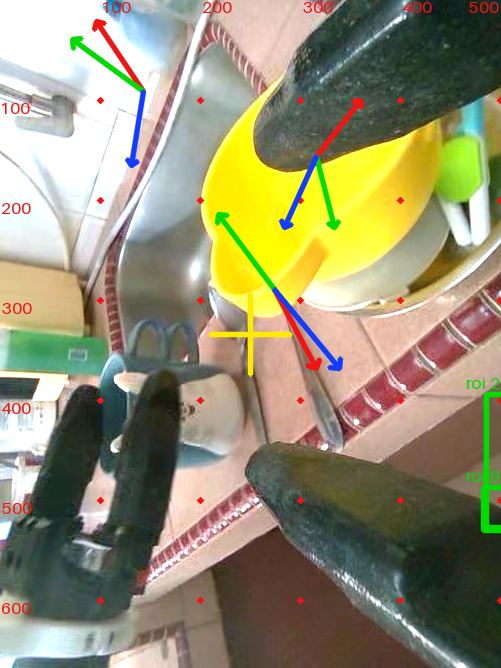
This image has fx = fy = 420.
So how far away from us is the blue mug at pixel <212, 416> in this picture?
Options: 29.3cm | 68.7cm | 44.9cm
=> 29.3cm
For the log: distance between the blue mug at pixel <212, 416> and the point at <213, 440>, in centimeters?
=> 1.7cm
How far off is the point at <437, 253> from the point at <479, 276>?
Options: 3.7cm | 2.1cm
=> 2.1cm
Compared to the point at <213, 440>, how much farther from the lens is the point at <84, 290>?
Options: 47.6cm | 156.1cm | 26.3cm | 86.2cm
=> 47.6cm
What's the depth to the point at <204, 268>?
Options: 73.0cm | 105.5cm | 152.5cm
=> 73.0cm
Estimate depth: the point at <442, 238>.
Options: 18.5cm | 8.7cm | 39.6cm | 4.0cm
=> 18.5cm
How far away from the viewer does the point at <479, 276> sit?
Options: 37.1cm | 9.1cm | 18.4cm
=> 18.4cm
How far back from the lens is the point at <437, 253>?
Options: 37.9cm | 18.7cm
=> 18.7cm
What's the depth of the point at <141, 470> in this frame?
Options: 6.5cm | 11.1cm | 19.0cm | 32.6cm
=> 19.0cm
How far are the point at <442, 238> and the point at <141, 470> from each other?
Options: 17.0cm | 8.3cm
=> 17.0cm
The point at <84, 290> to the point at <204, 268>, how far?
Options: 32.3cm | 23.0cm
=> 23.0cm
